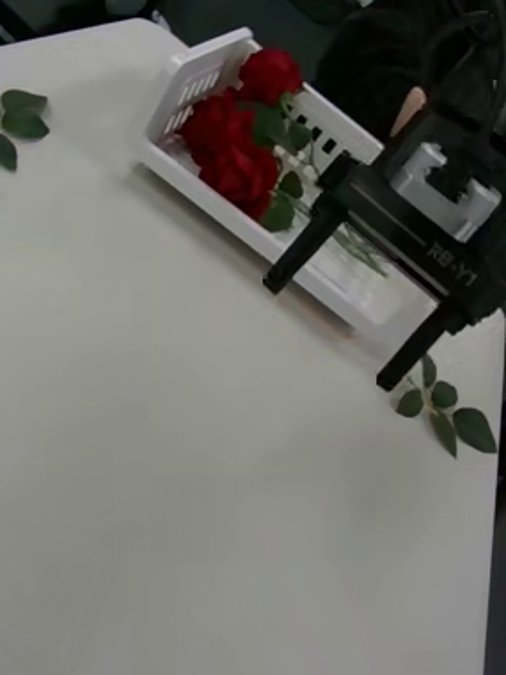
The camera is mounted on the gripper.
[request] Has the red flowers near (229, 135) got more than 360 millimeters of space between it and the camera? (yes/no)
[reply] Yes
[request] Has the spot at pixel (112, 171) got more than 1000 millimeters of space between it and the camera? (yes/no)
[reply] No
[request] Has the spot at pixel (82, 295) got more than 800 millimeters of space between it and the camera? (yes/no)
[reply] No
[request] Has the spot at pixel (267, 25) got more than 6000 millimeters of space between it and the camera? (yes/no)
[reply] No
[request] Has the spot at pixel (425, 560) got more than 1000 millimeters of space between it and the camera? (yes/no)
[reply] No
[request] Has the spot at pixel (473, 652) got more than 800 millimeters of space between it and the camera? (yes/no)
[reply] No
